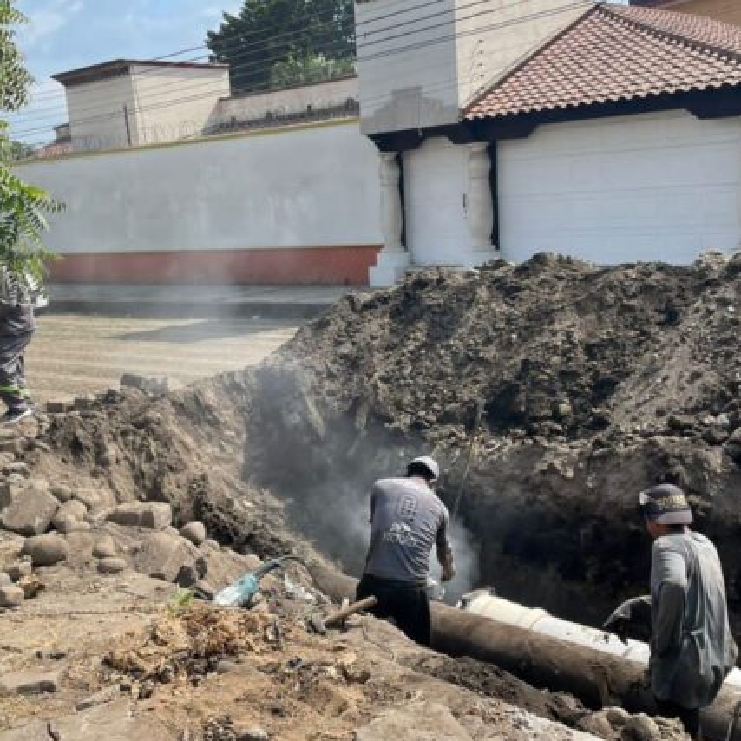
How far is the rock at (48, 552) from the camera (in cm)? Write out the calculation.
Endpoints: (20, 551), (69, 551)
True size ~ 29.2 cm
Size in pixels = 69 - 20 = 49 px
Focal length ~ 1000 px
Depth = focal length * true size / size in pixels = 1000 * 29.2 / 49 = 595.9 cm
